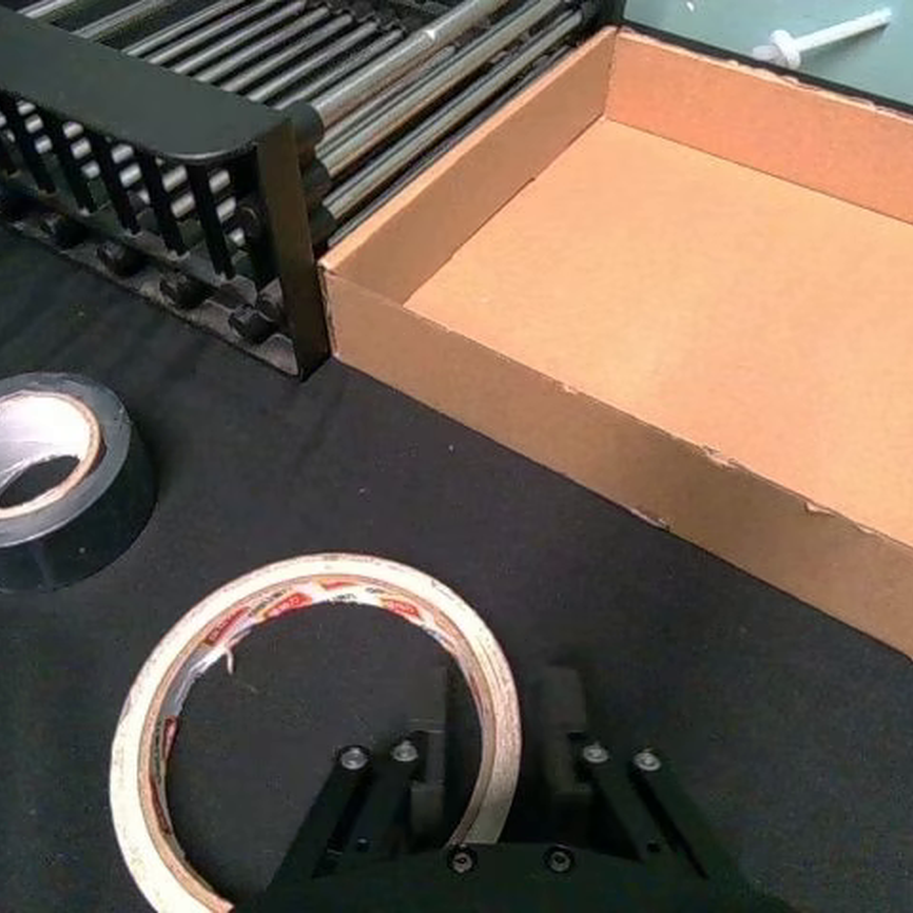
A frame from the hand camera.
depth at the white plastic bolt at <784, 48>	38.4 centimetres
